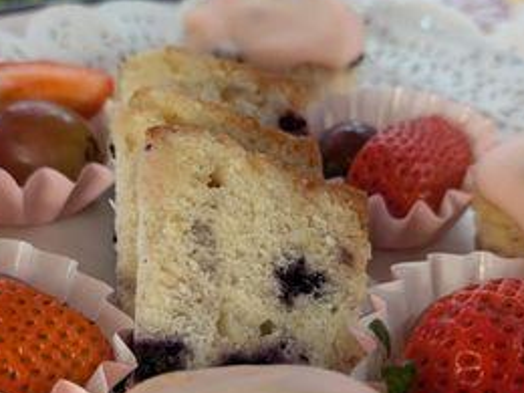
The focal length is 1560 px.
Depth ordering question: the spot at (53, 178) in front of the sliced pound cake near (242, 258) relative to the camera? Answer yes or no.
No
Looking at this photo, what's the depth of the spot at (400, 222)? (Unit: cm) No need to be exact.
33 cm
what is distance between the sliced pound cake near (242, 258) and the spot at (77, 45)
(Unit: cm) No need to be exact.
13 cm
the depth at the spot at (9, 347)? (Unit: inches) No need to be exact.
11 in
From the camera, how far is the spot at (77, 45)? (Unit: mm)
395 mm
